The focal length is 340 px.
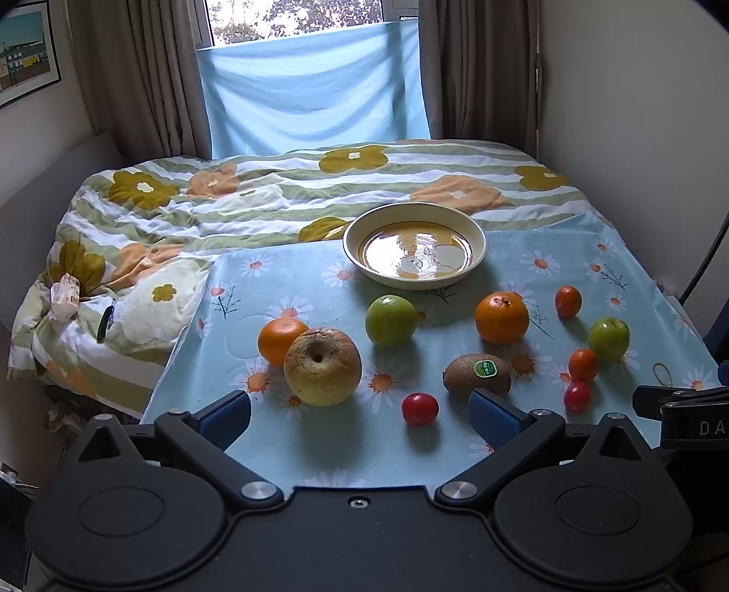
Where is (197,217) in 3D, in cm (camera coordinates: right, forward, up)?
(-55.4, 104.1, 33.6)

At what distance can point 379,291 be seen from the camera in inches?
16.94

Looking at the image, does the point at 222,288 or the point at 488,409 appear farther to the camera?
the point at 222,288

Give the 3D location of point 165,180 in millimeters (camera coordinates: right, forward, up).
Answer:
(-840, 1217, 587)

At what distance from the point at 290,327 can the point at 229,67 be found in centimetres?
163.2

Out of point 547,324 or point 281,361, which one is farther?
point 547,324

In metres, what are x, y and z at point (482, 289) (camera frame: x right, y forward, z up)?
(0.158, 0.415, 0.033)

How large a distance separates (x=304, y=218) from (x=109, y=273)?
0.641 metres

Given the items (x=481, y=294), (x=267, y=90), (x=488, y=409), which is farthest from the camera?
(x=267, y=90)

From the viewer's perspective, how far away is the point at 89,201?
3.007ft

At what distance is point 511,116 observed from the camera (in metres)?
1.319

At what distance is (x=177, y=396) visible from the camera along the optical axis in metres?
0.322

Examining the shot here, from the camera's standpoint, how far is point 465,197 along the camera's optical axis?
0.937 m

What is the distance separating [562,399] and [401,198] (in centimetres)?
81.4

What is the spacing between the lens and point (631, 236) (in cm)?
84.3

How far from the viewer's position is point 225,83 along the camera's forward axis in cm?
131.0

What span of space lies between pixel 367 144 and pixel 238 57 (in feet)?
2.730

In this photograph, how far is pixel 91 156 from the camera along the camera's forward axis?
3.532 ft

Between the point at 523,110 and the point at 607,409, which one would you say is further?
the point at 523,110

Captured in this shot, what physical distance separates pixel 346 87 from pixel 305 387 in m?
1.618

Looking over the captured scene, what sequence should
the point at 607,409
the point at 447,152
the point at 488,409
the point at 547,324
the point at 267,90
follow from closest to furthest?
1. the point at 488,409
2. the point at 607,409
3. the point at 547,324
4. the point at 447,152
5. the point at 267,90

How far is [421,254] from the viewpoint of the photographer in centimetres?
46.7

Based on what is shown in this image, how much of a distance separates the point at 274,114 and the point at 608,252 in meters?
1.603
